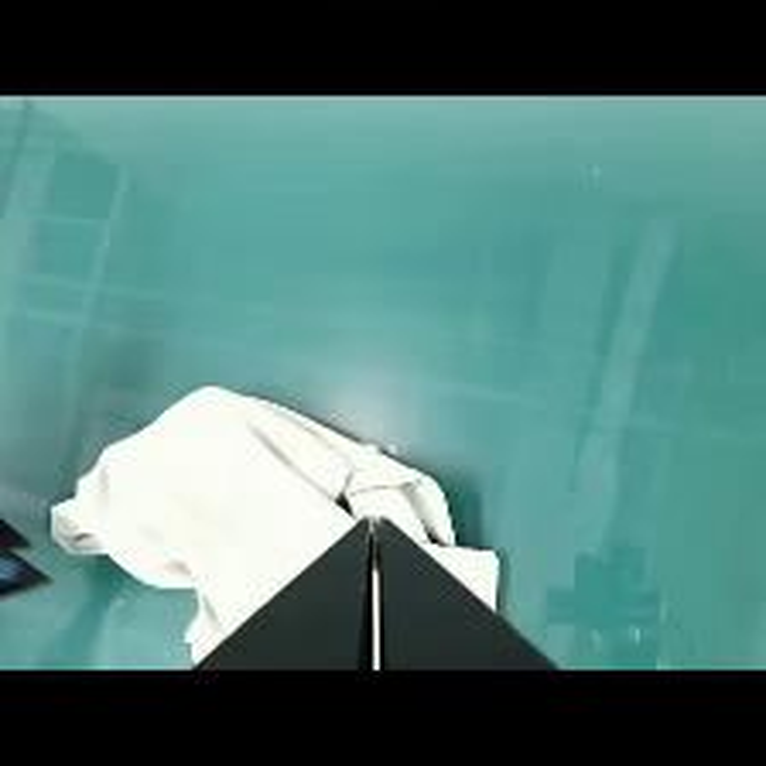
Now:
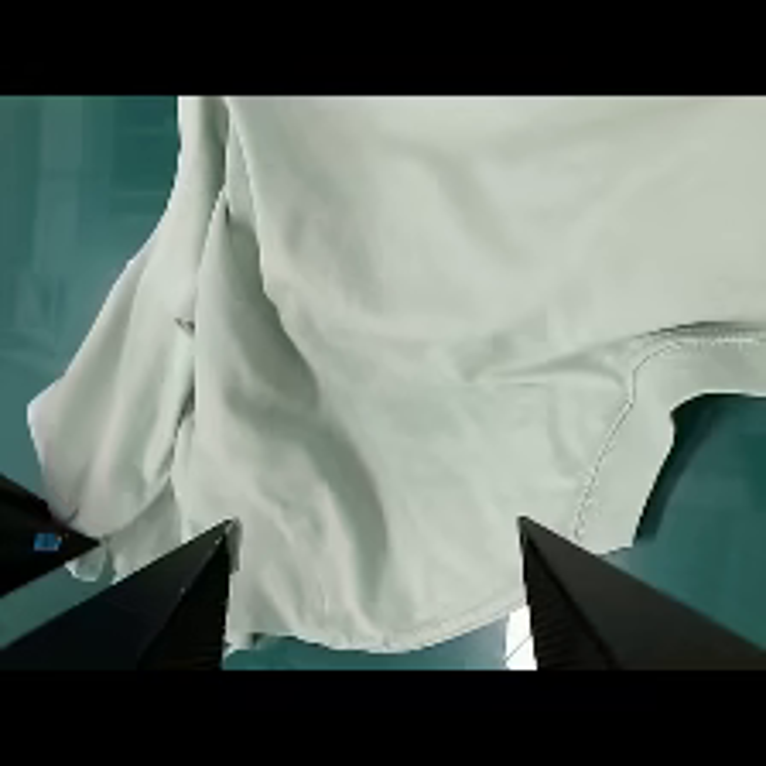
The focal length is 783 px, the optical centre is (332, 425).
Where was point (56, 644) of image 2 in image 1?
on the gripper
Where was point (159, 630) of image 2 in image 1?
on the gripper
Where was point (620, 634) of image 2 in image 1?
on the gripper
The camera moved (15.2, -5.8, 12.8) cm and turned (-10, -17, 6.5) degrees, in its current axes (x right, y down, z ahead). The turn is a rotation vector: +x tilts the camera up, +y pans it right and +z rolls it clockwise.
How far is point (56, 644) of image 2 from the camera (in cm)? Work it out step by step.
Same point in image 1: it moves with the camera, so can't triangulate
Estimated depth ≈ 10.9 cm
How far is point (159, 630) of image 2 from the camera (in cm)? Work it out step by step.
Same point in image 1: it moves with the camera, so can't triangulate
Estimated depth ≈ 12.0 cm
